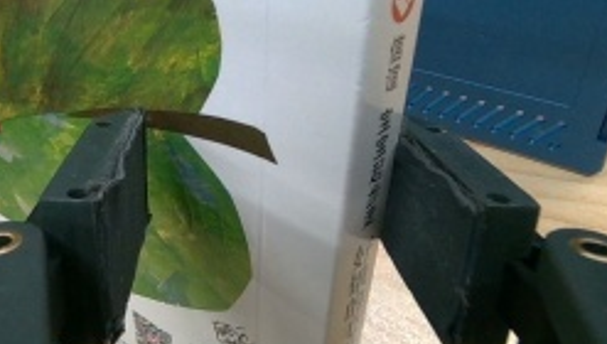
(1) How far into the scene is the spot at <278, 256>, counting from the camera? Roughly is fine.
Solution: About 0.09 metres
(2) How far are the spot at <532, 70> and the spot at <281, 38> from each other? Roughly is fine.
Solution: About 0.13 metres
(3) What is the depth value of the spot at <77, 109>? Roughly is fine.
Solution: About 0.11 metres
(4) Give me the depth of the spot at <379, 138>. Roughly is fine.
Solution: About 0.08 metres
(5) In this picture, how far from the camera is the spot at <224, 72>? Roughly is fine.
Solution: About 0.08 metres
